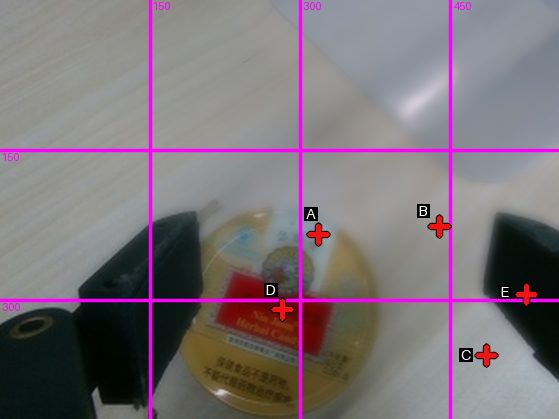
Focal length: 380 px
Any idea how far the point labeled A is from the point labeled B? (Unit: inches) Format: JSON {"value_in": 2.3}
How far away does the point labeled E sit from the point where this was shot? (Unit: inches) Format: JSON {"value_in": 3.0}
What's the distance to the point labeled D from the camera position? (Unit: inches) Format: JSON {"value_in": 5.0}
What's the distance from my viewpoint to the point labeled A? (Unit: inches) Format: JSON {"value_in": 5.3}
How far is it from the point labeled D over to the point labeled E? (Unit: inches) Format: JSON {"value_in": 2.9}
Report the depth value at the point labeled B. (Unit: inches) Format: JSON {"value_in": 6.2}
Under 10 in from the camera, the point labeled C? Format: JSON {"value": true}
